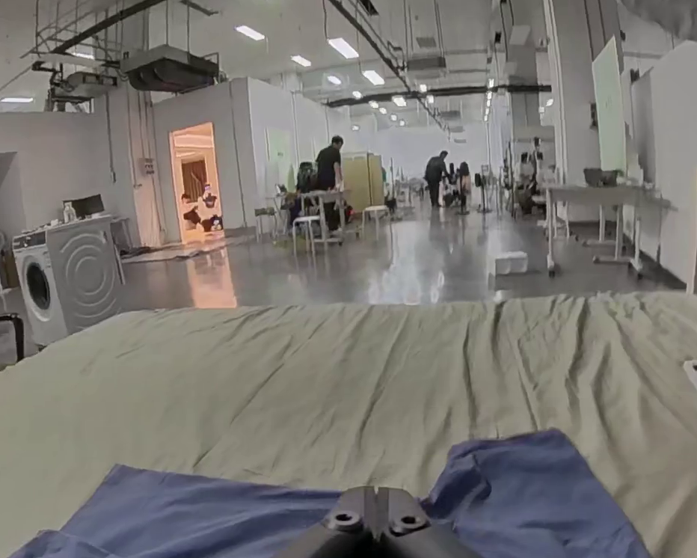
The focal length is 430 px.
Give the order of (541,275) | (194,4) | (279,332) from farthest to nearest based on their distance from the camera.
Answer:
1. (194,4)
2. (541,275)
3. (279,332)

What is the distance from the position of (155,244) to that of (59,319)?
560.1cm

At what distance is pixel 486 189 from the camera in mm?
7230

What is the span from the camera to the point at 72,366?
3.179 feet

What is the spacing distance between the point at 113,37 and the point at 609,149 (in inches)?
328.84

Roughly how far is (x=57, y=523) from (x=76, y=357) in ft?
2.43

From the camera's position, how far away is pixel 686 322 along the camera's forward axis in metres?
0.78

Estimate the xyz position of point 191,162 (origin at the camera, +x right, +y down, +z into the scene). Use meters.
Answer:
(-3.069, -2.282, 7.777)

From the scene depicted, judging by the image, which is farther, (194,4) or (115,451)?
(194,4)

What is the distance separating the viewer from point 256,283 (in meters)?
4.12

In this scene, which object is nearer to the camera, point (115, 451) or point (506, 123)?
point (115, 451)

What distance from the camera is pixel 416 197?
24.576 feet

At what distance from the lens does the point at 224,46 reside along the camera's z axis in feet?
24.09

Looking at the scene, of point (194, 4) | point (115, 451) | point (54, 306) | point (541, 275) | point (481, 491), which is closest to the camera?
point (481, 491)

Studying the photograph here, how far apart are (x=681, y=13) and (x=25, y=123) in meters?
8.53

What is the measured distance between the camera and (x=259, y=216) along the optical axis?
22.766ft

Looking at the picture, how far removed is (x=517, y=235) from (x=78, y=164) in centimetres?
765.7

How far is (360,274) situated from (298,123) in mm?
5091

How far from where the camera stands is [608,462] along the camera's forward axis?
42.9 centimetres

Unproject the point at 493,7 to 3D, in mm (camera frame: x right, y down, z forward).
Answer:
(2571, -5076, 6562)

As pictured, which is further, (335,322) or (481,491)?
(335,322)

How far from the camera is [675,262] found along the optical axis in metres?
2.61

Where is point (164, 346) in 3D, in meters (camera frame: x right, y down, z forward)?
(-0.482, 0.170, 1.039)
